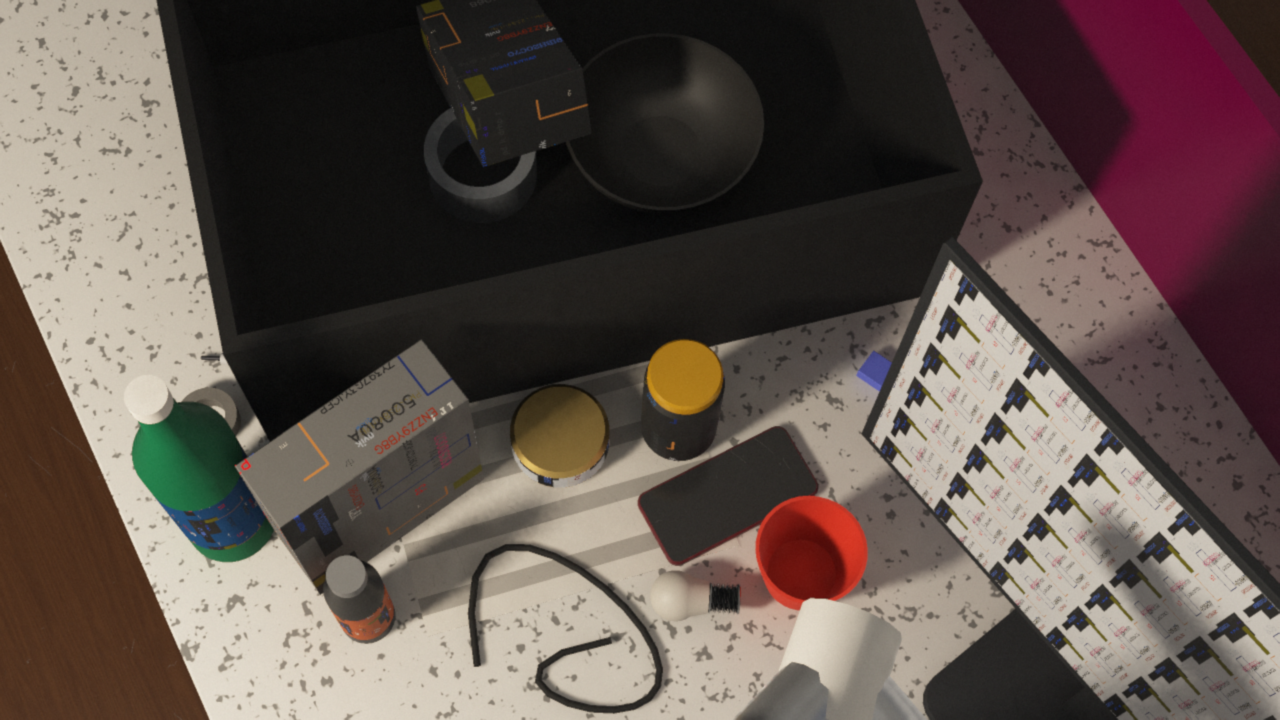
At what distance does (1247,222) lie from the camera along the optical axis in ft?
4.56

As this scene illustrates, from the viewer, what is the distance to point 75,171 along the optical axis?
1592 mm

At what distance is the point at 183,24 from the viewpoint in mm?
1446

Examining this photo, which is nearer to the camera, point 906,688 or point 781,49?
point 906,688

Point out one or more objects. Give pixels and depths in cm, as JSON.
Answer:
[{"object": "can", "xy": [559, 435], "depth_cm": 147.1}]

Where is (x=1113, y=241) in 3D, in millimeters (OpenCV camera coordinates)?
(434, -109, 1591)

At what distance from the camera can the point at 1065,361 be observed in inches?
40.82

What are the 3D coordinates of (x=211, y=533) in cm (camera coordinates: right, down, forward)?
(-34.0, 13.8, 137.9)

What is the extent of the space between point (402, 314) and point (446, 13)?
0.37 metres

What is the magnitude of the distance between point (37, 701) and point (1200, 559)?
4.756 feet

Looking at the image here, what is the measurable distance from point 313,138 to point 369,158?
0.186ft

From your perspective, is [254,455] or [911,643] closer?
[254,455]

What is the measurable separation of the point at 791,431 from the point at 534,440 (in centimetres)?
22.6

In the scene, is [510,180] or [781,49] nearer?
[510,180]

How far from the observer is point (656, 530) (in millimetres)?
1470

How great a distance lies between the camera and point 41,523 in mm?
2092

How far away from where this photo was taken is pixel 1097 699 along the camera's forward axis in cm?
131.7

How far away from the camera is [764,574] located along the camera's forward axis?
1389 mm
